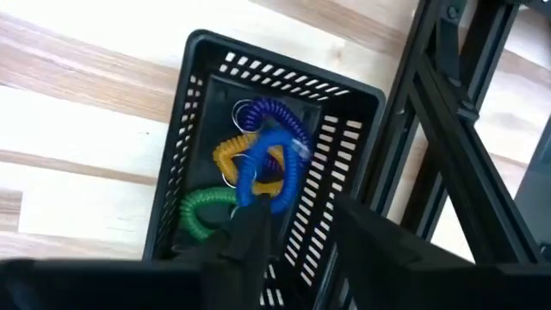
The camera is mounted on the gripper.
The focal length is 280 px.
How far forward, along the gripper's axis, is the black frame rail from the tips of the jaws? -> About 9.3 cm
Can you tell how far the black basket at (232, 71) is from the camera? -> About 16.6 cm
Where's the black basket relative to the claw, left or right? -> Left
